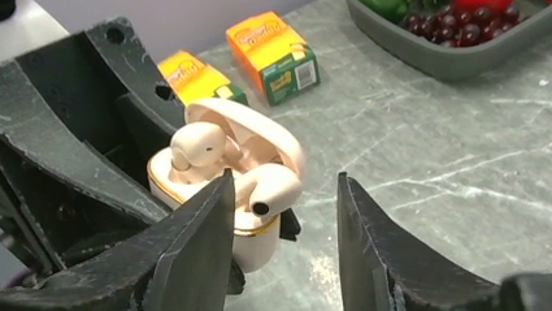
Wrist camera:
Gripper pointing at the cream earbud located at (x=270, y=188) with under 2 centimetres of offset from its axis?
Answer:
yes
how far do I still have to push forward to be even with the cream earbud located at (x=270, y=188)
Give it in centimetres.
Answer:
0.6 centimetres
